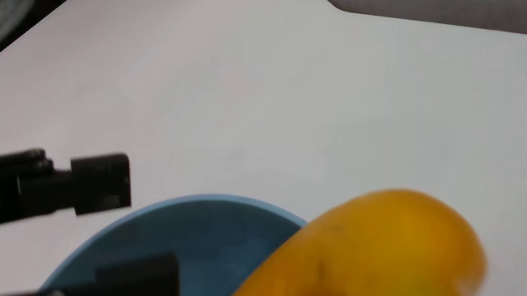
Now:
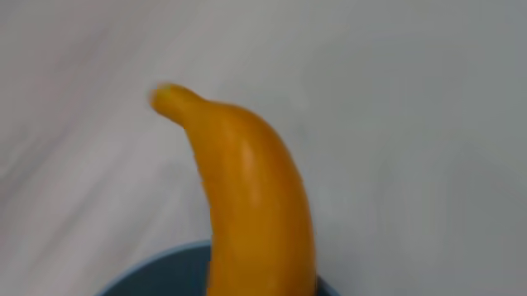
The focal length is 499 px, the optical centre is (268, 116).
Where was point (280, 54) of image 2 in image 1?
[341, 147]
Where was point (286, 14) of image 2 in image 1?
[345, 108]
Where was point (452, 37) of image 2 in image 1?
[507, 142]
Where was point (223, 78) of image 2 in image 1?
[286, 165]
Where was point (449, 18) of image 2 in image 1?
[503, 124]
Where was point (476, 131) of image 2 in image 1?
out of view
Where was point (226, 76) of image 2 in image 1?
[289, 164]
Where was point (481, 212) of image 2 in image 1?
out of view
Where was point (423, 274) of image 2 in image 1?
out of view
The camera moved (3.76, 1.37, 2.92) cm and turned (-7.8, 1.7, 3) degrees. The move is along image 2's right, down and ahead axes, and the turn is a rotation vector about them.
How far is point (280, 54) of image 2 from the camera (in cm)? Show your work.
Same point in image 1: (341, 147)
Lens distortion: small
Corrected for the turn = (341, 147) rotated by (7.8, -1.7, -3) degrees = (326, 76)
Shift in x = 326 - 280 = 46 px
Pixels from centre = 326 - 268 = 58 px
Depth = (focal length · move right - pixels from centre · move ahead) / shift = (499 · 3.76 - 58 · 2.92) / 46 = (1876.24 - 169.36) / 46 = 1706.88 / 46 = 37.1 cm
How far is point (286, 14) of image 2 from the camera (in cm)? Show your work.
Same point in image 1: (345, 108)
Lens distortion: small
Corrected for the turn = (345, 108) rotated by (7.8, -1.7, -3) degrees = (328, 36)
Shift in x = 328 - 286 = 42 px
Pixels from centre = 328 - 268 = 60 px
Depth = (focal length · move right - pixels from centre · move ahead) / shift = (499 · 3.76 - 60 · 2.92) / 42 = (1876.24 - 175.2) / 42 = 1701.04 / 42 = 40.5 cm
